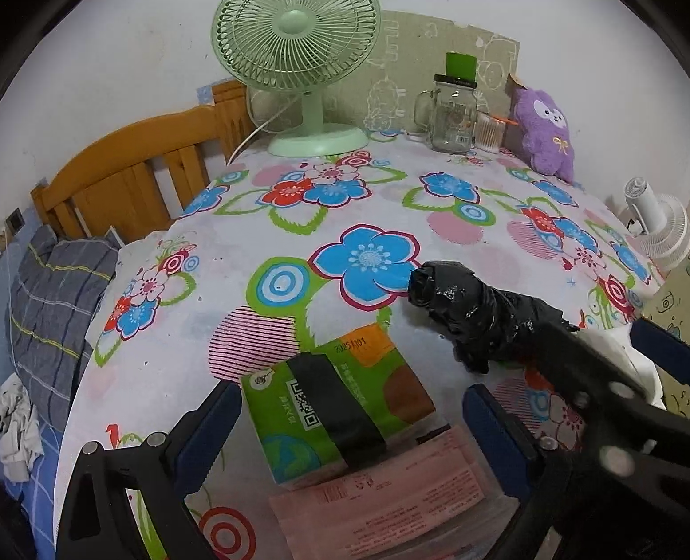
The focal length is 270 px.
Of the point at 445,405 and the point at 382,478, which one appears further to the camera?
the point at 445,405

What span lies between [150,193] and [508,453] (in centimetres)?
81.5

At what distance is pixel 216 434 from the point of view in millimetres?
80

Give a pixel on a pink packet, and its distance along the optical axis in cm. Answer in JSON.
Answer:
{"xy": [384, 496], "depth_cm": 8.4}

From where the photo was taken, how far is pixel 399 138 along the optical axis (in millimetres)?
473

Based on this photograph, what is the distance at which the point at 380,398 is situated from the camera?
105 millimetres

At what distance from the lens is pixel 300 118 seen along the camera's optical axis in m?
0.496

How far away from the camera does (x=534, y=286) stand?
181mm

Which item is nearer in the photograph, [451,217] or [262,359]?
[262,359]

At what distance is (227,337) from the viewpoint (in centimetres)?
15.5

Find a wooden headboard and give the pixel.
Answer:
(126, 172)

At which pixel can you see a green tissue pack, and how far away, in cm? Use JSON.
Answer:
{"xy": [337, 405], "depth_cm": 10.3}

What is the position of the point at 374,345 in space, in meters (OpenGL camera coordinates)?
(0.014, -0.030, -0.124)

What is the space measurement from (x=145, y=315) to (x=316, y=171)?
262 millimetres

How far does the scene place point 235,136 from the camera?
48.8 centimetres

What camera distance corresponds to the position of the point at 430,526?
73mm

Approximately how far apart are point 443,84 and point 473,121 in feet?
0.266

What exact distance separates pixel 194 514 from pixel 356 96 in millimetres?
635

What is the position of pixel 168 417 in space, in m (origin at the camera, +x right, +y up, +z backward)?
(-0.100, -0.074, -0.115)
